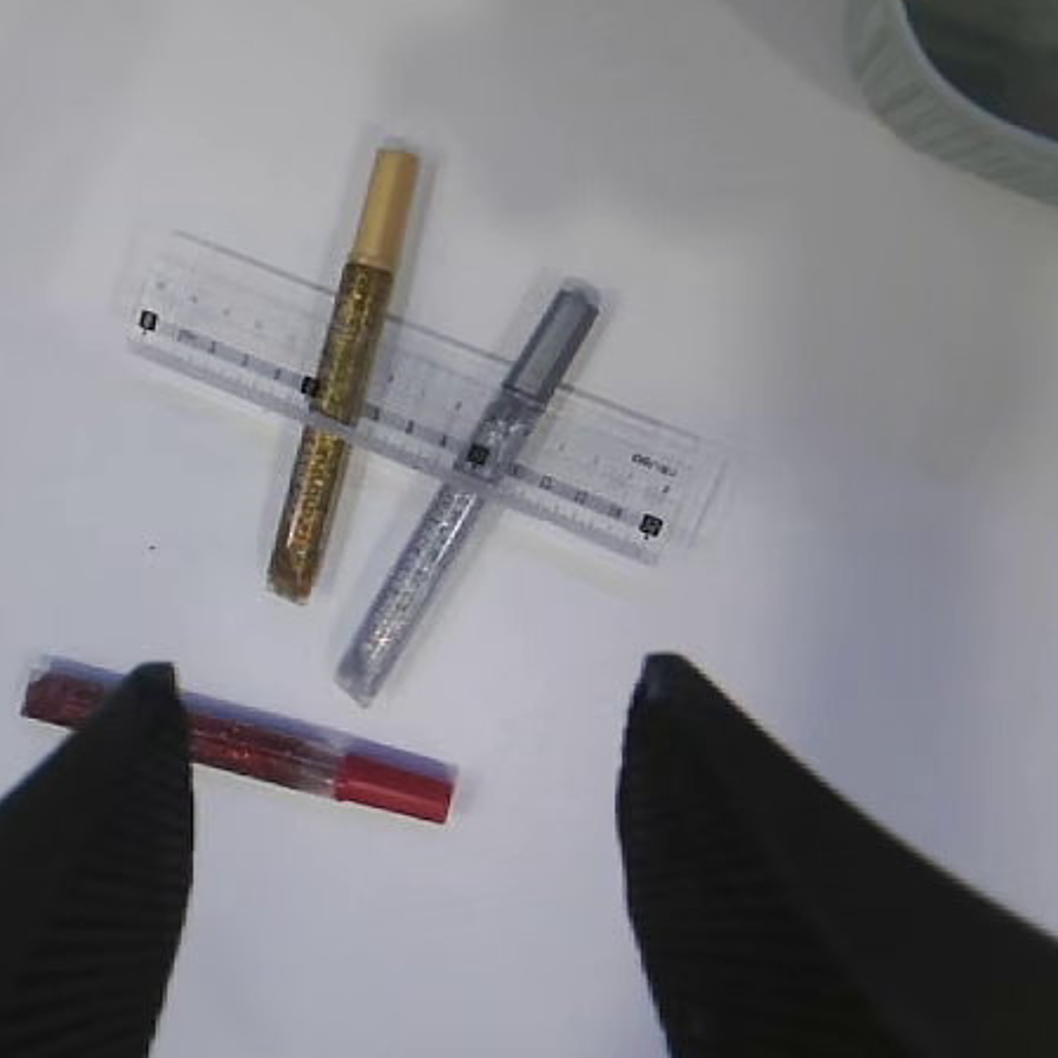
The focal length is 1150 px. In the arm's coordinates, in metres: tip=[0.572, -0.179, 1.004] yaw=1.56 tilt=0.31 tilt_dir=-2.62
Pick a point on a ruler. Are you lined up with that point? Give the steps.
Ruler: at (418, 394)
Where the gripper would land: (506, 425)
Gap right in the image: about -0.025 m
Gap up in the image: about 0.007 m
Image right, in the arm's axes = (cos(yaw), sin(yaw)) = (cos(1.56), sin(1.56)) = (0.011, 1.000)
Image up, in the arm's axes = (-sin(yaw), cos(yaw)) = (-1.000, 0.011)
Move = gap right * image right + gap up * image up = -0.025 * (0.011, 1.000) + 0.007 * (-1.000, 0.011) = (-0.007, -0.025) m
Goal = tip + move = (0.572, -0.179) + (-0.007, -0.025) = (0.565, -0.204) m
Distance to move = sqrt((-0.007)^2 + (-0.025)^2) = 0.026 m
Lined up (within 0.02 m)? 0.026 >= 0.02, so no
